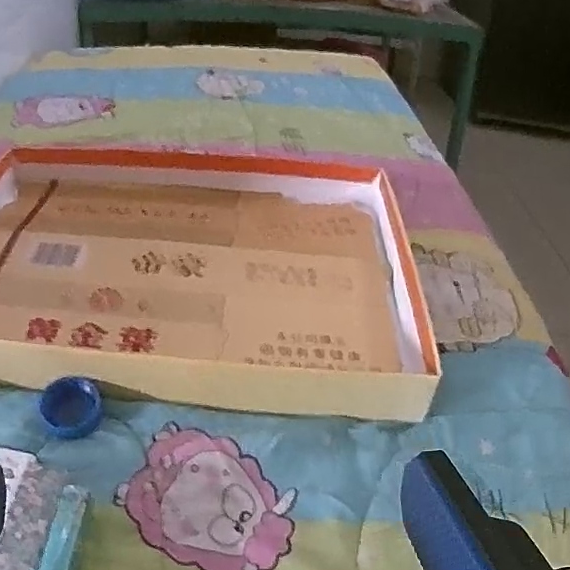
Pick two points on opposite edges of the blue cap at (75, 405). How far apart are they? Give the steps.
True span ≈ 3.2 cm
Edges: (44, 421), (100, 393)
Span in the image = √((100 - 44)² + (421 - 393)²) = 63 px
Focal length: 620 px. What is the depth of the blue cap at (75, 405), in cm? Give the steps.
Depth = focal length × true span / span in the image = 620 × 3.2 / 63 = 31.5 cm
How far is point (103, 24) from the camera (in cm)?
120.8
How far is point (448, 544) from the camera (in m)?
0.09
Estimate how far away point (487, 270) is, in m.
0.41
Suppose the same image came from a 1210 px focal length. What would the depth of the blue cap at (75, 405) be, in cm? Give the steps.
Depth = focal length × true span / span in the image = 1210 × 3.2 / 63 = 61.5 cm
